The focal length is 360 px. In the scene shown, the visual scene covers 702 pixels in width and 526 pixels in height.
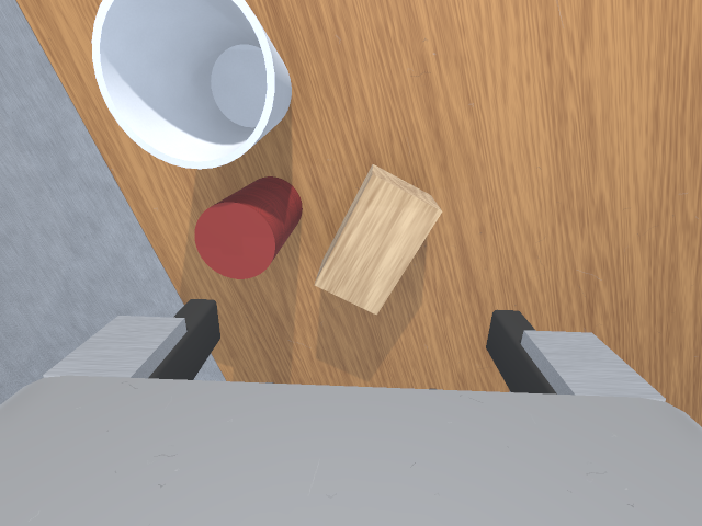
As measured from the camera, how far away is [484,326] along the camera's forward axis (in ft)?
0.853

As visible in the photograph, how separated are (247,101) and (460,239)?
0.155 meters

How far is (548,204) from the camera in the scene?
224mm

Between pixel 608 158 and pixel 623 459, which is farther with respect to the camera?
pixel 608 158

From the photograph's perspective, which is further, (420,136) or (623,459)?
(420,136)

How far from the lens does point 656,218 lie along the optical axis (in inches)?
8.79

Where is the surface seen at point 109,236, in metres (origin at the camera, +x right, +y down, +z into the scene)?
(-0.653, -0.073, 0.970)

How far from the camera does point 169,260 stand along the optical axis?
0.254 m

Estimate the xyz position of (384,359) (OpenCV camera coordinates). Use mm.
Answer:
(26, 75, 277)

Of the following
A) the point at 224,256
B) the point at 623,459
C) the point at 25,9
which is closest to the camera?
the point at 623,459

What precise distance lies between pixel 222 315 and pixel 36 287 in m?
1.130

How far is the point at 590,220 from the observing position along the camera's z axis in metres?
0.226

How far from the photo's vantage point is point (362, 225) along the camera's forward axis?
0.194 metres

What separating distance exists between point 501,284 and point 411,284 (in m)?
0.061

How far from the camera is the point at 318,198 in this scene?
0.231 meters

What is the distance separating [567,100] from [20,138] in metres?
1.175

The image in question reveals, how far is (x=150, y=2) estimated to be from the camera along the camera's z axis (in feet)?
0.454
